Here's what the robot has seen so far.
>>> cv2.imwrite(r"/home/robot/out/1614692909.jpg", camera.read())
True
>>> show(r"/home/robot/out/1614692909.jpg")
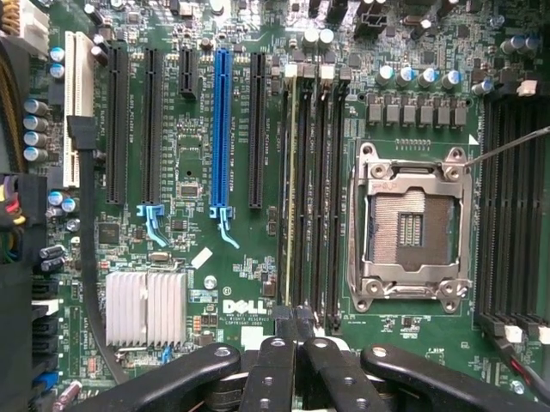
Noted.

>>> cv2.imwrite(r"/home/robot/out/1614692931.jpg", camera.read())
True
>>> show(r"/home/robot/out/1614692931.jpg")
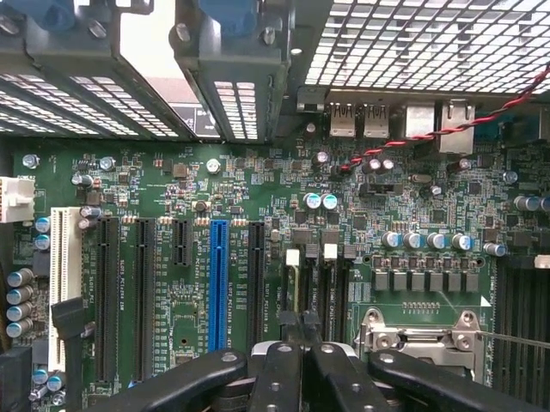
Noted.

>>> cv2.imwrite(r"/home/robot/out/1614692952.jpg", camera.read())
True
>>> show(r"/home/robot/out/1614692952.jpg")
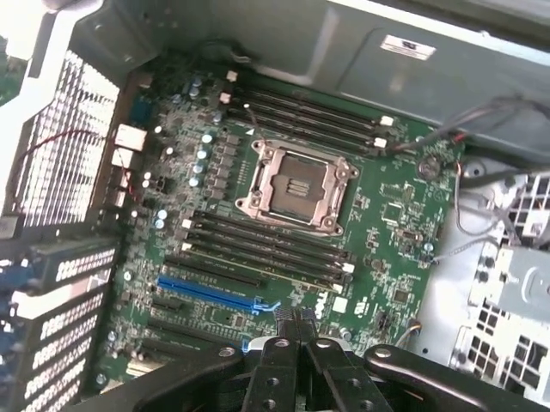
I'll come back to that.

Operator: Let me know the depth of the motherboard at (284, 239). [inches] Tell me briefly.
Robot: Roughly 12.4 inches from the viewpoint.
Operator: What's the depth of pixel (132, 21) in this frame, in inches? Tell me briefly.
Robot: Looks like 8.5 inches.
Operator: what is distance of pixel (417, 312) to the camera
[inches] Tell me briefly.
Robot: The depth is 12.7 inches.
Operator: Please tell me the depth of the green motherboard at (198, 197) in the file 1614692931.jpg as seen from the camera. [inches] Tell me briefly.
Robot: It's about 7.5 inches away.
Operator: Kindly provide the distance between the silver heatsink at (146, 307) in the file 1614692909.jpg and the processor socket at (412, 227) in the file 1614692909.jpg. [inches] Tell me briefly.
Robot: That's roughly 6.6 inches.
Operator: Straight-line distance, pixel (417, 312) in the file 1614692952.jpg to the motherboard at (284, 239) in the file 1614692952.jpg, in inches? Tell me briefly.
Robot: About 5.8 inches.
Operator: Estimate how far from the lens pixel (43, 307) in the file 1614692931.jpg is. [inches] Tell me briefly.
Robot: About 7.4 inches.
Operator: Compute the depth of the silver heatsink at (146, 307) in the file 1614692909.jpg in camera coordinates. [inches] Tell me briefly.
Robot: The depth is 7.8 inches.
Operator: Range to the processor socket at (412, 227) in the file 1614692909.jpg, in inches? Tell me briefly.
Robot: Roughly 8.2 inches.
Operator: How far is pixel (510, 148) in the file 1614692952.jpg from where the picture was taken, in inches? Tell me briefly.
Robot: 12.6 inches.
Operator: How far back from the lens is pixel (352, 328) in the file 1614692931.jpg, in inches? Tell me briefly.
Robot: Looks like 7.7 inches.
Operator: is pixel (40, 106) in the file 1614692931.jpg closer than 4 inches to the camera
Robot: No.
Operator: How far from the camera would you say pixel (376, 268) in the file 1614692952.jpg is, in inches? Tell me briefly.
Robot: Depth: 12.7 inches.
